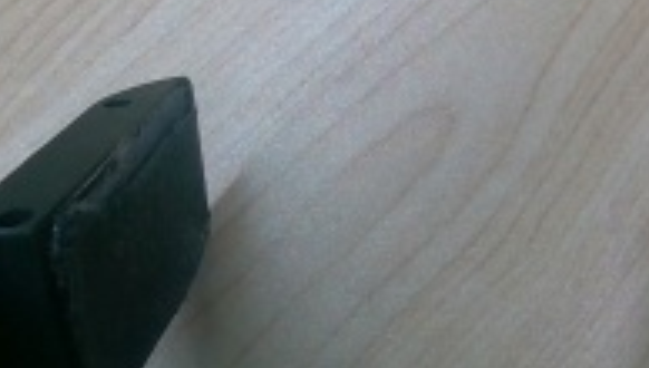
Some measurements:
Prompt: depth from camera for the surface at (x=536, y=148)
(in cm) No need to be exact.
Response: Somewhere near 10 centimetres.

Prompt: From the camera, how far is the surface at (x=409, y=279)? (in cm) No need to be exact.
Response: About 10 centimetres.

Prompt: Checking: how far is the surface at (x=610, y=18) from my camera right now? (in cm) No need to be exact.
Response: Looks like 11 centimetres.

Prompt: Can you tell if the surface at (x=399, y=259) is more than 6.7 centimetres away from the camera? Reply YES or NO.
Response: YES

